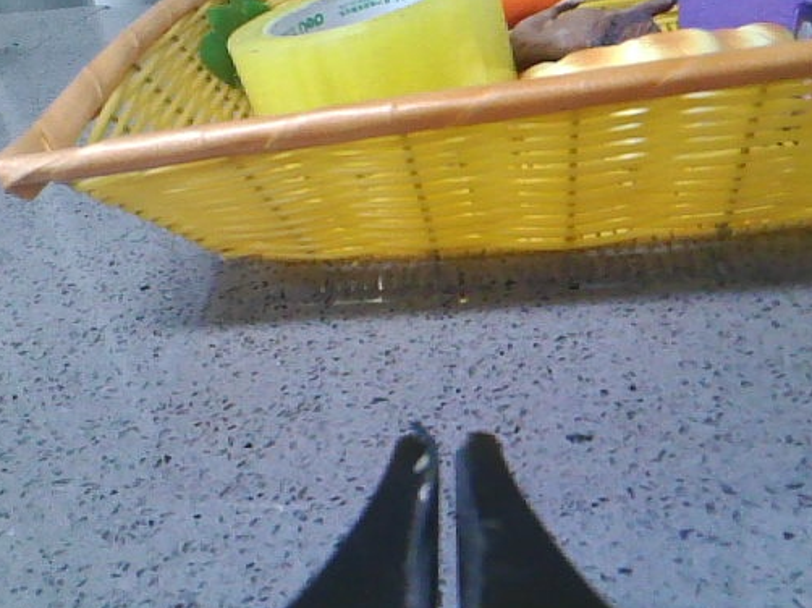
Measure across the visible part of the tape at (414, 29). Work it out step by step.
Physical size ~ 10.8 cm
Opposite edges: (231, 56), (503, 15)
Size in the image = sqrt((503 - 231)**2 + (56 - 15)**2) = 275 px
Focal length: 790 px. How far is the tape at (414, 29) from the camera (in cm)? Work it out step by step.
Depth = focal length * physical size / size in the image = 790 * 10.8 / 275 = 31.0 cm
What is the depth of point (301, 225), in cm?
24.4
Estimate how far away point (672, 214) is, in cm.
23.5
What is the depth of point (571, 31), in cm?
36.1
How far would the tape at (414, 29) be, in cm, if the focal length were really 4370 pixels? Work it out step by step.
Depth = focal length * physical size / size in the image = 4370 * 10.8 / 275 = 171.6 cm
